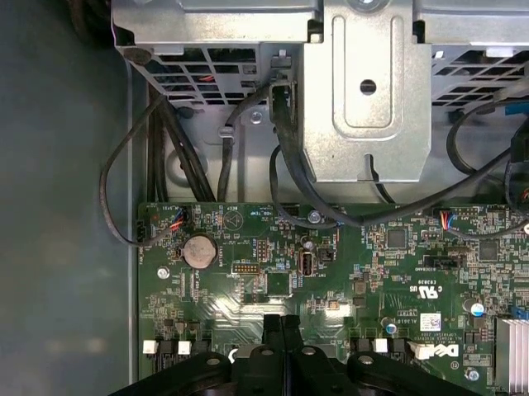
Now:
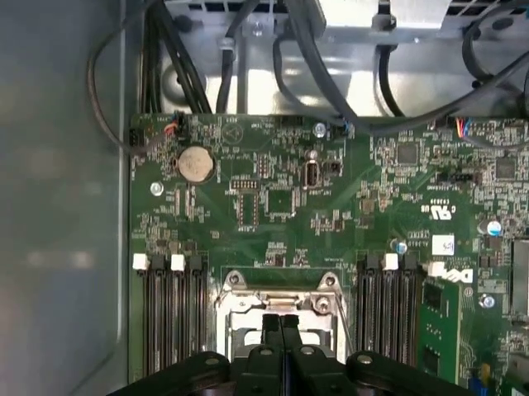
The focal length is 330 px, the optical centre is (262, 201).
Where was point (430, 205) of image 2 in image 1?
[418, 285]
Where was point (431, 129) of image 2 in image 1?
[419, 215]
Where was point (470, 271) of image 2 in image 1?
[456, 345]
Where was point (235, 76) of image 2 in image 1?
[235, 159]
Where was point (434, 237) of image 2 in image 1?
[422, 315]
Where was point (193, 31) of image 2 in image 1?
[194, 117]
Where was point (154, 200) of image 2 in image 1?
[161, 283]
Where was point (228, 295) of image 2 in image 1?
hidden
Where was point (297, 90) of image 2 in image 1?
hidden
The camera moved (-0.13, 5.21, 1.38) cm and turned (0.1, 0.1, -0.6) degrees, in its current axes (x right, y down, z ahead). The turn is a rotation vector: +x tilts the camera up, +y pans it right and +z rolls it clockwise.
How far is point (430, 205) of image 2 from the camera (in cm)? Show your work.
Match in image 1: (418, 285)
Lens distortion: small
With the camera's turn undone = (418, 285) rotated by (-0.1, -0.1, 0.6) degrees = (416, 287)
Shift in y = 287 - 205 = 82 px
Pixels from centre = 287 - 201 = 86 px
Depth = (focal length * move down - pixels from centre * move ahead) / shift = (330 * 5.21 - 86 * 1.38) / 82 = (1719.3 - 118.68) / 82 = 1600.62 / 82 = 19.5 cm
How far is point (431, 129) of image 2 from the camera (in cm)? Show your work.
Match in image 1: (419, 215)
Lens distortion: small
With the camera's turn undone = (419, 215) rotated by (-0.1, -0.1, 0.6) degrees = (418, 217)
Shift in y = 217 - 129 = 88 px
Pixels from centre = 217 - 201 = 16 px
Depth = (focal length * move down - pixels from centre * move ahead) / shift = (330 * 5.21 - 16 * 1.38) / 88 = (1719.3 - 22.08) / 88 = 1697.22 / 88 = 19.3 cm
